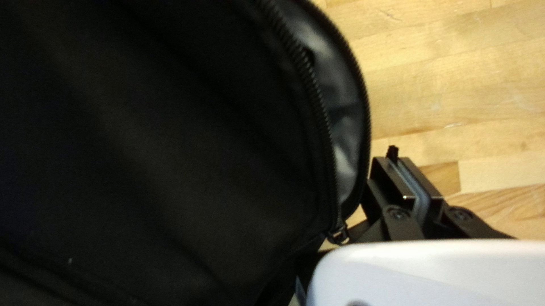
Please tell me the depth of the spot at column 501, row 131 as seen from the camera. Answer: In camera coordinates, the spot at column 501, row 131 has a depth of 9.2 in.
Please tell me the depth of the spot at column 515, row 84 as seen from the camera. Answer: In camera coordinates, the spot at column 515, row 84 has a depth of 9.0 in.
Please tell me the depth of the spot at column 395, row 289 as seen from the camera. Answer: In camera coordinates, the spot at column 395, row 289 has a depth of 2.7 in.
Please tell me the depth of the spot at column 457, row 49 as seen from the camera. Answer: In camera coordinates, the spot at column 457, row 49 has a depth of 9.1 in.
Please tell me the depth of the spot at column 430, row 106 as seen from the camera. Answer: In camera coordinates, the spot at column 430, row 106 has a depth of 9.4 in.
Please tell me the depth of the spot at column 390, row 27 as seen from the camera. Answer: In camera coordinates, the spot at column 390, row 27 has a depth of 9.3 in.
